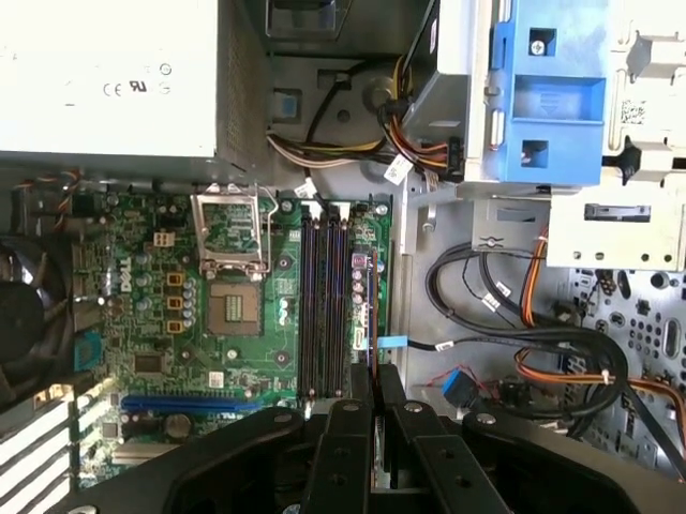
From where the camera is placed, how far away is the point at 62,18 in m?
0.172

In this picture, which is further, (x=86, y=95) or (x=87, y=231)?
(x=87, y=231)

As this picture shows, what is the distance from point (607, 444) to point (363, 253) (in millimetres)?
215

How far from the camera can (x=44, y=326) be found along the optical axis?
252 mm

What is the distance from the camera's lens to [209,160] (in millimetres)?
189

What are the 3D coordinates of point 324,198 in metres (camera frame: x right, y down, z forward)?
(-0.015, -0.049, 0.329)

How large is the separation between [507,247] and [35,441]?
0.354 meters

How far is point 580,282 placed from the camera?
1.083 feet

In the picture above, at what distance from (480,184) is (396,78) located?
0.137 m

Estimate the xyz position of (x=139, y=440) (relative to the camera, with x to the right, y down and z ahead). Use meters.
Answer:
(-0.162, 0.142, 0.332)

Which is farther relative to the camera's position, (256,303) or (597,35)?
(256,303)

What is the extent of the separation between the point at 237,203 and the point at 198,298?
79mm

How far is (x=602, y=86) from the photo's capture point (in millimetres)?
167

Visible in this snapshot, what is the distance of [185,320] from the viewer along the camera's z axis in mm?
320

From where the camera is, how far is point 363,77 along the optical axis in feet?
1.057

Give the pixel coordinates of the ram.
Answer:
(372,311)

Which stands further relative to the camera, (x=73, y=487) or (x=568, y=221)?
(x=73, y=487)

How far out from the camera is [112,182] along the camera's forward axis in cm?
32.1
